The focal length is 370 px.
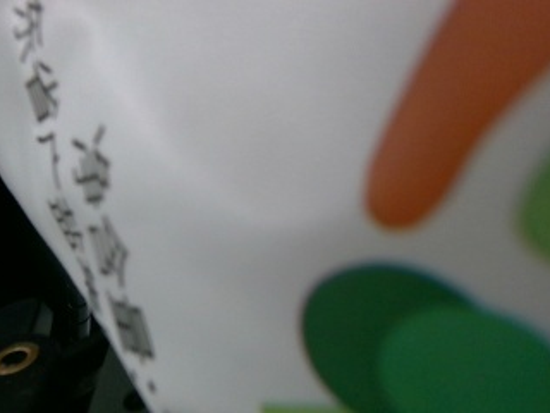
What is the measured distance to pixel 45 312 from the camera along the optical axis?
10.43 inches

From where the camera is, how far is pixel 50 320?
0.875ft

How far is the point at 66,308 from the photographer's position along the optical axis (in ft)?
0.921

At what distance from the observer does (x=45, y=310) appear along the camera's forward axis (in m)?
0.266

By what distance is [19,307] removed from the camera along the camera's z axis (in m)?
0.266
